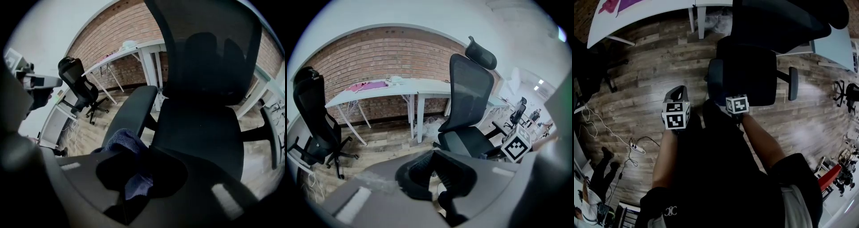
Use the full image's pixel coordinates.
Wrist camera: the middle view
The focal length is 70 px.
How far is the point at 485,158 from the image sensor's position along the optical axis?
0.19m

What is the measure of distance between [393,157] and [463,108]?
0.94 m

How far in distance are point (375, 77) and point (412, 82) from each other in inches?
21.82

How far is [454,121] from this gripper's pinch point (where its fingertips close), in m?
0.38

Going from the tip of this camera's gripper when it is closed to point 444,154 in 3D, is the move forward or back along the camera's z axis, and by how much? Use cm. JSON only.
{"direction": "back", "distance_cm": 2.1}

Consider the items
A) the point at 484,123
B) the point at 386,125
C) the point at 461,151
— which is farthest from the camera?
the point at 484,123

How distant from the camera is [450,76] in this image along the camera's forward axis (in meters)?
0.32

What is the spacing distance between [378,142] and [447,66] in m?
1.56

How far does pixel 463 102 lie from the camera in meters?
0.41

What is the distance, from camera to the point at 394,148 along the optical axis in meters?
0.79

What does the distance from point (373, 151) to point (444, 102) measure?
4.791 ft

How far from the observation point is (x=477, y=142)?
508mm

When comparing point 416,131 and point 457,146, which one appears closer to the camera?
point 457,146

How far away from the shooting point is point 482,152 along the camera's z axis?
1.411 feet

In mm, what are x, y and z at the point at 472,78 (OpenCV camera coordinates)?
(267, -262, 367)

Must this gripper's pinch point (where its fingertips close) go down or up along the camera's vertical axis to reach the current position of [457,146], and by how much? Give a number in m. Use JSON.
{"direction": "down", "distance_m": 0.074}

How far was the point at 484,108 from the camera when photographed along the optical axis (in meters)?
0.57

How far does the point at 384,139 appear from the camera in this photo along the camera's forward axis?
851 mm

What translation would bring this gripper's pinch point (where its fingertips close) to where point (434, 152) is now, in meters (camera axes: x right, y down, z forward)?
(-0.003, 0.002, -0.012)

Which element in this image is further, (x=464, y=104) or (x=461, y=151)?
(x=464, y=104)

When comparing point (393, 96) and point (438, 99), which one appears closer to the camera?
point (393, 96)

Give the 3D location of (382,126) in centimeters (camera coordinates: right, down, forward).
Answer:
(-85.9, 16.7, 101.2)

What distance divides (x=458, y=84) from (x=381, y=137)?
3.830ft

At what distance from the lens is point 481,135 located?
58.5 cm

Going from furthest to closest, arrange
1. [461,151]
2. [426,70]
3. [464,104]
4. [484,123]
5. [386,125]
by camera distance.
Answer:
[484,123]
[386,125]
[426,70]
[464,104]
[461,151]

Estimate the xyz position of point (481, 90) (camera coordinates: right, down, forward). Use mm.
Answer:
(408, -221, 450)

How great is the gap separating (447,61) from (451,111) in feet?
3.08
